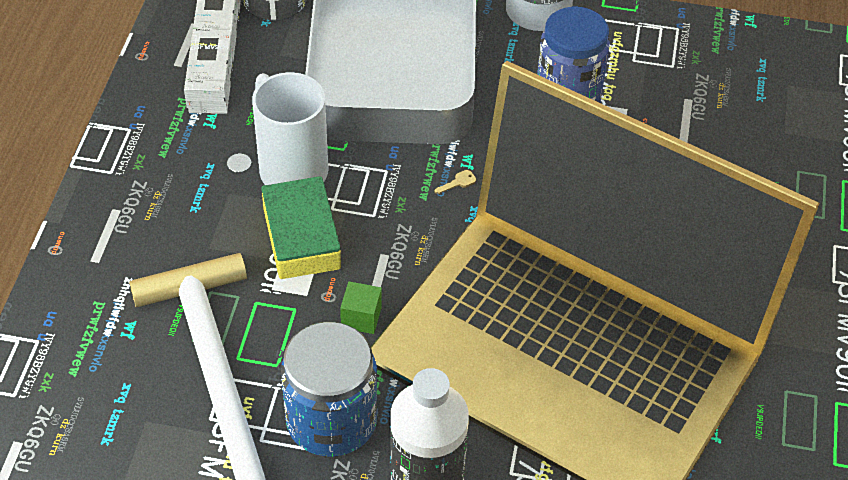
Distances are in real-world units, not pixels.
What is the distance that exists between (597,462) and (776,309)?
8.61 inches

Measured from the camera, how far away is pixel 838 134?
1.623m

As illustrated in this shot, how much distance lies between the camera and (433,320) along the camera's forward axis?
1.445 m

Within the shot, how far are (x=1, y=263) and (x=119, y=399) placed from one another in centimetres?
99.8

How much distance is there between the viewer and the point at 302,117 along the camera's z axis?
1561 millimetres

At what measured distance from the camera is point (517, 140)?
1.440m

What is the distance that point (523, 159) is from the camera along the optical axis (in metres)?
1.450

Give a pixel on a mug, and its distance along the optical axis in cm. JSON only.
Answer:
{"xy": [293, 140], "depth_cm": 148.9}

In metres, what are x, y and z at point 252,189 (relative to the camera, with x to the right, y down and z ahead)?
(-0.177, -0.052, 1.559)

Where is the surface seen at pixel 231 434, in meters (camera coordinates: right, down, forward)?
(-0.172, 0.174, 1.349)

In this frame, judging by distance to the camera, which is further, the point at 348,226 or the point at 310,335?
the point at 348,226

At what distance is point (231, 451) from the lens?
52.81 inches

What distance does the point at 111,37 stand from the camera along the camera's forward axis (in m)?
2.631

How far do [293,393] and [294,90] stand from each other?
365 millimetres

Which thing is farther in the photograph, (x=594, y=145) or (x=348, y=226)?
(x=348, y=226)

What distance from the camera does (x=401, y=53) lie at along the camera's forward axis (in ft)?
5.522

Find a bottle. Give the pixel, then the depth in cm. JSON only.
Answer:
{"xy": [429, 430], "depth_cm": 124.2}

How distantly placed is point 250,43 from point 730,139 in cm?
54.1
